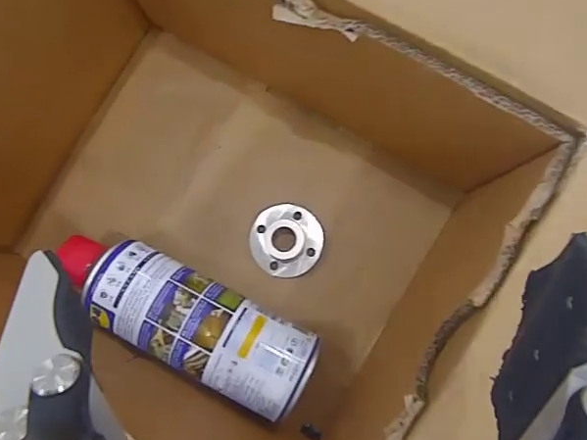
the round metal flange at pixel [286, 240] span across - 0.058 m.
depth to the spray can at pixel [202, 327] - 0.295 m.
